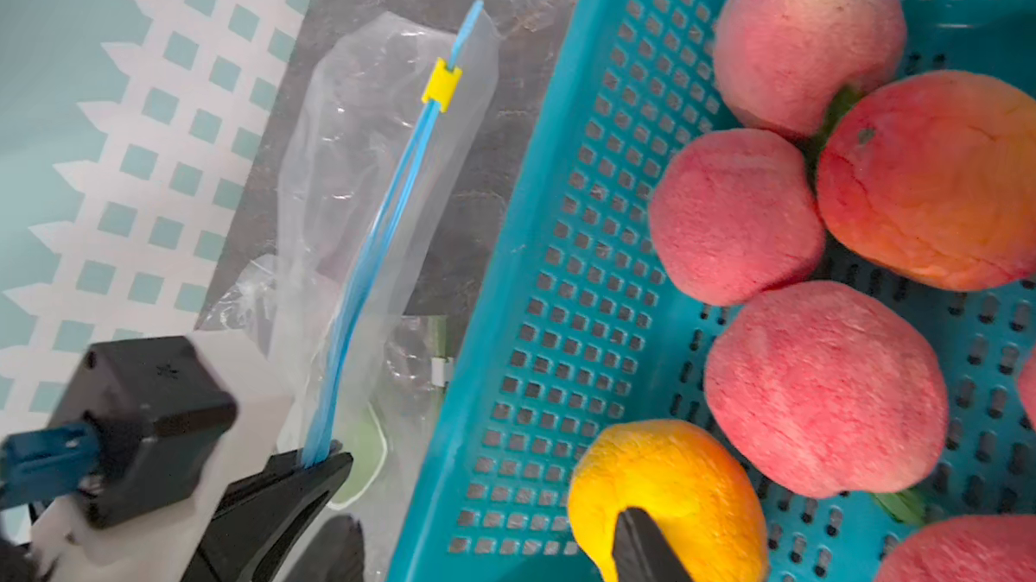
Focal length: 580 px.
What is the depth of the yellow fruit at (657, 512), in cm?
20.8
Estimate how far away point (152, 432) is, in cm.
14.2
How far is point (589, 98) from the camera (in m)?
0.245
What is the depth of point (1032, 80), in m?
0.228
